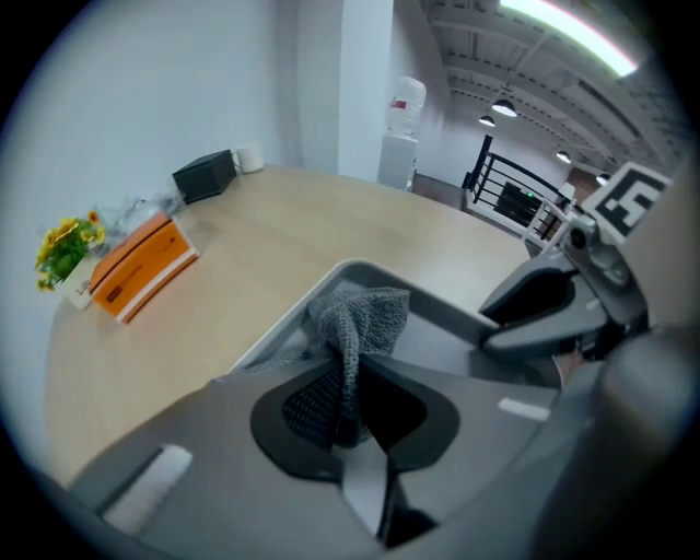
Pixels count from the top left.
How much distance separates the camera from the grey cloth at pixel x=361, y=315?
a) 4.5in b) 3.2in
a
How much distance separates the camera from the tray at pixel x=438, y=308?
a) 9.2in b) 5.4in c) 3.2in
b
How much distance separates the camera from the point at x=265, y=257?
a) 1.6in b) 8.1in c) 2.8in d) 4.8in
b
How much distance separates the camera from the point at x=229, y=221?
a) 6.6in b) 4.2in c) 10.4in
c
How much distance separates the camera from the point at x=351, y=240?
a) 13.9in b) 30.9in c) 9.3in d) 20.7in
c
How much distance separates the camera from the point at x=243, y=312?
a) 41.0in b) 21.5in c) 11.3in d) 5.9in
d
